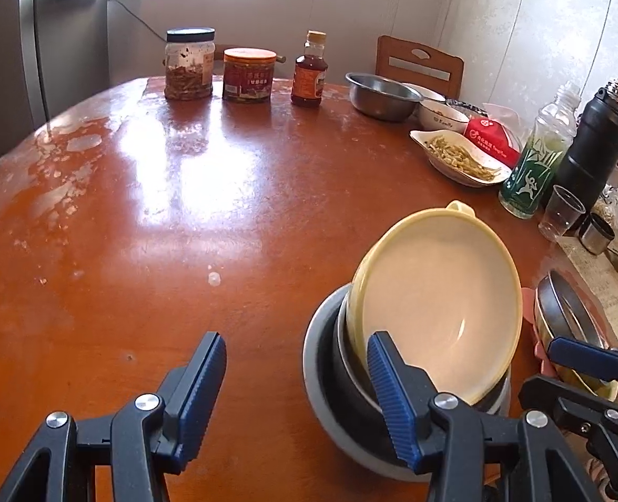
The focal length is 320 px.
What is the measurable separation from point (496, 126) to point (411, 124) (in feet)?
0.620

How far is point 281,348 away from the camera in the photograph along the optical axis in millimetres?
226

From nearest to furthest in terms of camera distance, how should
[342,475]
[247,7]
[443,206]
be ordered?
[342,475], [443,206], [247,7]

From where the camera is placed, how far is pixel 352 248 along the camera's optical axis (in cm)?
31.7

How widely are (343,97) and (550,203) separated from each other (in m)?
0.494

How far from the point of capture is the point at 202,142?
1.385 ft

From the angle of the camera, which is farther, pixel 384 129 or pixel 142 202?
pixel 384 129

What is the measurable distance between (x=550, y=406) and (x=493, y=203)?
16.33 inches

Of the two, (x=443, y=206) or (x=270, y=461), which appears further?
(x=443, y=206)

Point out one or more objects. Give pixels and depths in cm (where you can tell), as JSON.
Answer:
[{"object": "plastic cup", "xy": [561, 214], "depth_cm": 37.7}, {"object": "black flask", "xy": [592, 151]}, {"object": "sauce bottle", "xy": [309, 69], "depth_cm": 53.3}, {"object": "round wooden table", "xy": [145, 214], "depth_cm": 30.0}, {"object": "steel bowl", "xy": [384, 97], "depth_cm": 55.6}, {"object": "green bottle", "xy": [539, 156], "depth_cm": 37.0}]

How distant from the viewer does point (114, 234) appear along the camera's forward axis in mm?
272

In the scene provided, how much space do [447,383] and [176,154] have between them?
39.8 cm

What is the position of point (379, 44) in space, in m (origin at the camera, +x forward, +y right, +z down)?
(1.092, 0.289, -0.832)

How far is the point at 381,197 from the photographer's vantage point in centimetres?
39.3

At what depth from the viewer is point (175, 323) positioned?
22.2 centimetres

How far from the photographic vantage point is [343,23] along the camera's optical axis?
3.888 feet

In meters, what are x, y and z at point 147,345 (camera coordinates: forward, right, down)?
(0.204, -0.115, 0.068)

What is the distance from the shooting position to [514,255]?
36.1 cm
